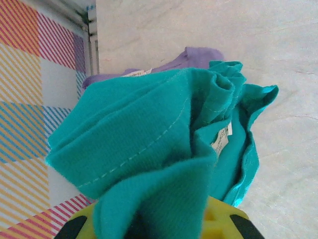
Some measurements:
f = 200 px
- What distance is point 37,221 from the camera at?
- 11.7 inches
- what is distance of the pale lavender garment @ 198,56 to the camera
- 11.1 inches
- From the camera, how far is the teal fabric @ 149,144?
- 2.7 inches
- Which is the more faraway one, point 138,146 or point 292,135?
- point 292,135
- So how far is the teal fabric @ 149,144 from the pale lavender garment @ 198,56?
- 9.7 inches
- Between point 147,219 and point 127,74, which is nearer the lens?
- point 147,219
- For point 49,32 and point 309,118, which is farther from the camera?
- point 49,32
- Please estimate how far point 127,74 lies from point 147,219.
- 10.9 inches
